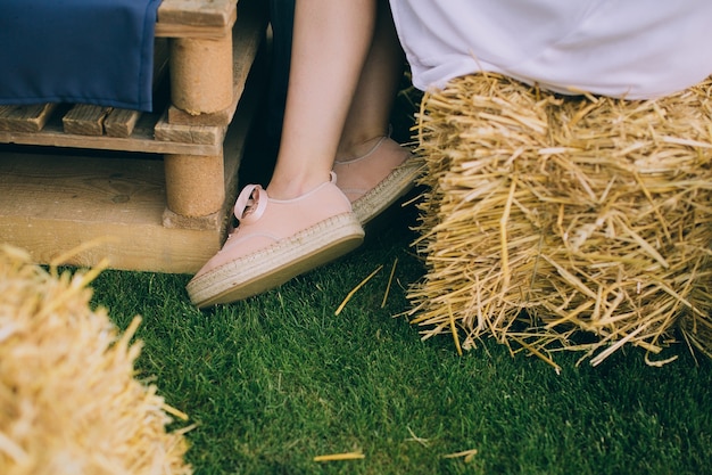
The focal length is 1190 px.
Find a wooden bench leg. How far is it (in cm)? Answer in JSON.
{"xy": [201, 74], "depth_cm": 143.0}
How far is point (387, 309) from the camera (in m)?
1.55
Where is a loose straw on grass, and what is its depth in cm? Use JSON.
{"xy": [356, 289], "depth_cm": 156.9}
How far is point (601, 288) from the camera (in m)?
1.44
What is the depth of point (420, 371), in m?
1.46
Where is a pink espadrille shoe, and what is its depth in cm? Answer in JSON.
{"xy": [278, 242], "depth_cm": 152.1}
